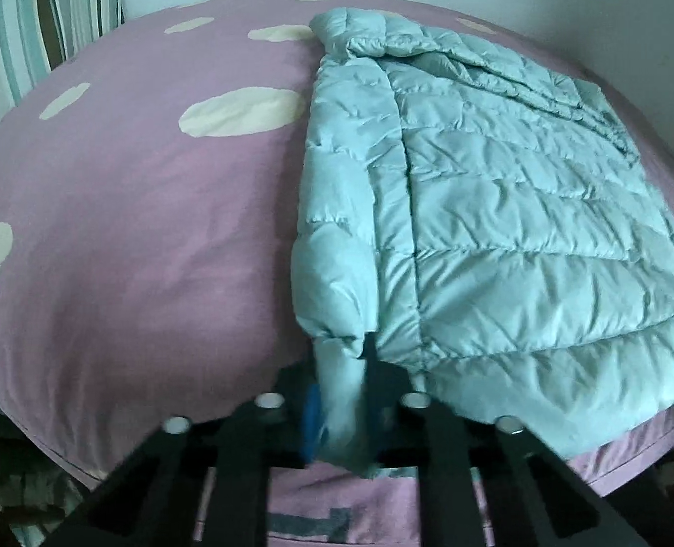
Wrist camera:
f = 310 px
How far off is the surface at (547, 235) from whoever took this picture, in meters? The surface at (547, 235) sits about 0.114 m away.
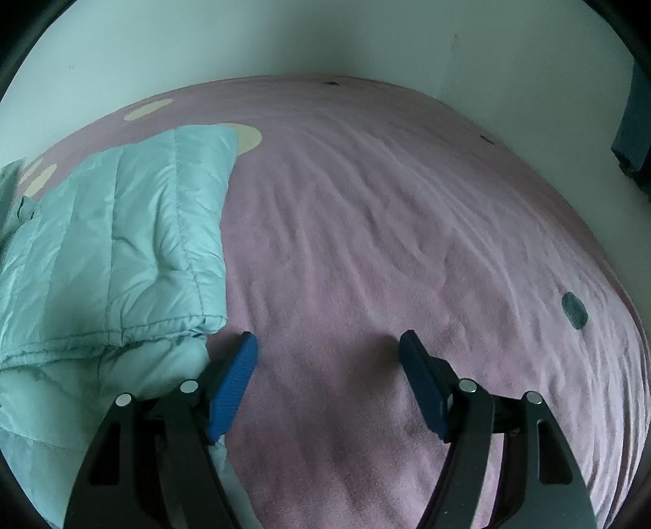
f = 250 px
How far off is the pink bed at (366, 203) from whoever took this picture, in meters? The pink bed at (366, 203) sits about 0.180 m away.
